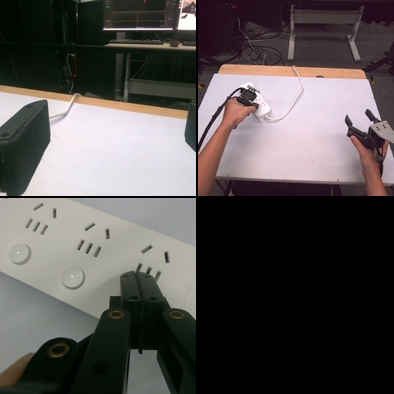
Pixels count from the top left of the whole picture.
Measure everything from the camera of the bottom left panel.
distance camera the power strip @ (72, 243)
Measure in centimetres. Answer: 12.2 centimetres, roughly.
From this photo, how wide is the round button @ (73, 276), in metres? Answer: Maybe 0.015 metres.
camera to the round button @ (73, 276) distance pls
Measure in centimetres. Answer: Roughly 11.5 centimetres.
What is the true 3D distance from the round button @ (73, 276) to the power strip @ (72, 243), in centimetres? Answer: The distance is about 2.5 centimetres.
